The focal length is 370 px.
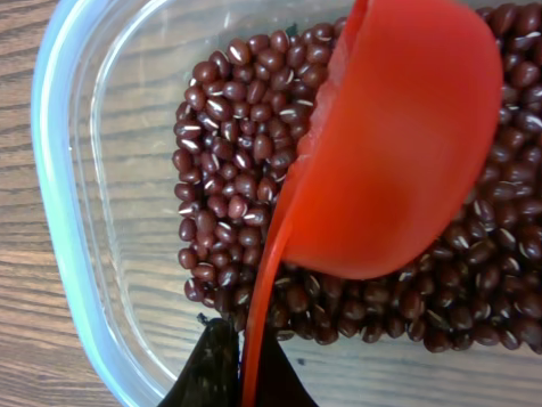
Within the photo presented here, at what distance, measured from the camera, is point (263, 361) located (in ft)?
0.23

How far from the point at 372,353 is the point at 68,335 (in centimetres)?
14.6

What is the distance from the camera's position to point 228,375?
0.213ft

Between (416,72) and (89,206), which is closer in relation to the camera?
(416,72)

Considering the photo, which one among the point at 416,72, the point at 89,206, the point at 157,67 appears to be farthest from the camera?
the point at 89,206

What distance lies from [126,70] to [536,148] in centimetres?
13.7

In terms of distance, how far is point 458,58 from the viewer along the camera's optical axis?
0.10 meters

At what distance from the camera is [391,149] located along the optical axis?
94mm

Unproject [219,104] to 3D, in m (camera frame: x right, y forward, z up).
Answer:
(-0.016, 0.110, 0.030)

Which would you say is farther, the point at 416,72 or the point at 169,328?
the point at 169,328

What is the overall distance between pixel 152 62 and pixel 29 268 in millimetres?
118

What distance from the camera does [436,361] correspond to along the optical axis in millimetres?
152

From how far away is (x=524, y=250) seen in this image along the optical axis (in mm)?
103

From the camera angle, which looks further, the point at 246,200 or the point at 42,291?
the point at 42,291

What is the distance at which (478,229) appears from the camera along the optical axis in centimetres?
10.5

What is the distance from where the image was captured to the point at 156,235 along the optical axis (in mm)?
156

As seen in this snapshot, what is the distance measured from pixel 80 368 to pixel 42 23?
0.16 meters

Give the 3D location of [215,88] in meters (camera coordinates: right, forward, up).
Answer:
(-0.017, 0.111, 0.035)

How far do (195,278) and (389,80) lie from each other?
78 mm

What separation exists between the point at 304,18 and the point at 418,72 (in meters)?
0.05

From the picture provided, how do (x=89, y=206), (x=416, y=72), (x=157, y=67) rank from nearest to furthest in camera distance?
1. (x=416, y=72)
2. (x=157, y=67)
3. (x=89, y=206)

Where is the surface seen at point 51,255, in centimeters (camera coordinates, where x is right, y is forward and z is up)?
(-10.4, 16.8, -2.5)

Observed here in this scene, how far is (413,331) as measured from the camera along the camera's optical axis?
10.8cm
